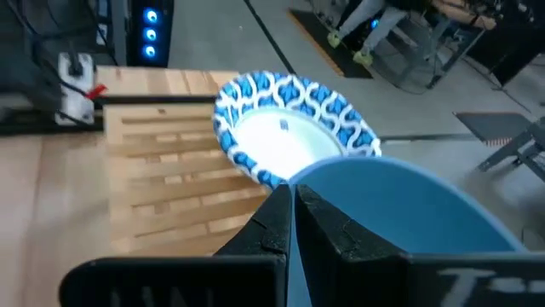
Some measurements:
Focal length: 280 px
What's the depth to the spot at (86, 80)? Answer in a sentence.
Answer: I'd say 0.50 m.
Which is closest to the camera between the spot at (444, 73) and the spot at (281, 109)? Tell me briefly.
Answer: The spot at (281, 109), I think.
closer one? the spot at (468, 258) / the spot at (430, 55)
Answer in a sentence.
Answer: The nearer one is the spot at (468, 258).
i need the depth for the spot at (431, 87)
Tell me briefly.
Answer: About 3.33 m from the camera.
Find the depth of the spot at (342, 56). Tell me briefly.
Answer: 3.15 m, roughly.
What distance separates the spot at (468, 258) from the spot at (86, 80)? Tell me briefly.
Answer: Looks like 0.61 m.
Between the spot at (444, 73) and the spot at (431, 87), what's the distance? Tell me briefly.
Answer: 0.20 m
